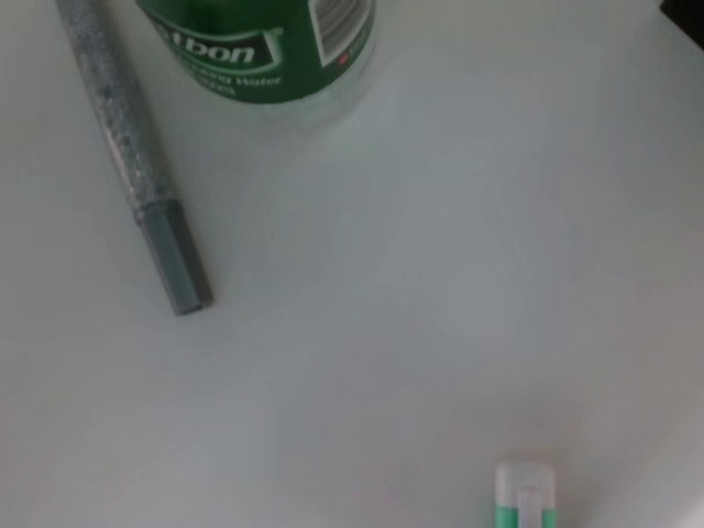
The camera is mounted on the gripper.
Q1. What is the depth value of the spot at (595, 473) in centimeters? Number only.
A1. 18.6

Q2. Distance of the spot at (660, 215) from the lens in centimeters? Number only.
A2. 19.4

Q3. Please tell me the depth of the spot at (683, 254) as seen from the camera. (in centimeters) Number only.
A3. 19.3

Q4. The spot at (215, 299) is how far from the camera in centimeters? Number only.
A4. 19.5

